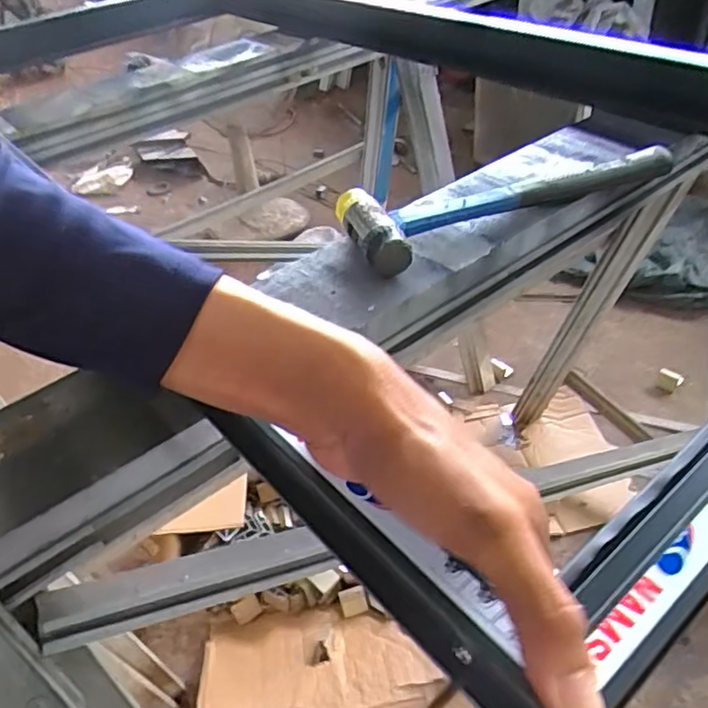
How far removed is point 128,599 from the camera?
386 millimetres

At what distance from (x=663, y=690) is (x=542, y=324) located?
0.851 metres

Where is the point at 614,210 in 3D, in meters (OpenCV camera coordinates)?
(0.246, -0.136, 0.583)

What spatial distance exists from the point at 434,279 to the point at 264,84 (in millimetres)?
668

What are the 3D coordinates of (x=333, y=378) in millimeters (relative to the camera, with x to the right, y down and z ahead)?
(-8, 9, 228)

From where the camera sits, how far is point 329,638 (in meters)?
1.015

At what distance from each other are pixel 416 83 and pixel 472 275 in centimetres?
69.9

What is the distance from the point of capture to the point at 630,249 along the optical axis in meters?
0.931

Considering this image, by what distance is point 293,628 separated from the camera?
1.065 m

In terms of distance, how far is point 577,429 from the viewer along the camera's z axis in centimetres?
134.8

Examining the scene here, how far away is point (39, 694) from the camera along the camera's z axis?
0.378m

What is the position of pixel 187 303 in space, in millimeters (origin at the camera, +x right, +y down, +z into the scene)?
(-63, -19, 236)

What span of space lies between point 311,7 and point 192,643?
1137mm

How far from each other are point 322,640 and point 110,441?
29.82 inches

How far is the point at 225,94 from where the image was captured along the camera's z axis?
94.4 cm

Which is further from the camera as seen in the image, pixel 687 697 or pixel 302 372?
pixel 687 697

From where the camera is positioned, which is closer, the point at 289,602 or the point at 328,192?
the point at 289,602

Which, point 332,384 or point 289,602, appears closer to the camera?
point 332,384

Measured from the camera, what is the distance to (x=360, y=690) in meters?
0.921

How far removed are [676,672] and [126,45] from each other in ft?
4.504

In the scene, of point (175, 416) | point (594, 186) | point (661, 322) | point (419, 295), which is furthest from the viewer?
point (661, 322)

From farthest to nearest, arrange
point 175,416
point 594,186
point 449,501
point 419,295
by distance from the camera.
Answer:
point 594,186
point 419,295
point 175,416
point 449,501

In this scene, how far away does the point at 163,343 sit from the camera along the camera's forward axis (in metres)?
0.252
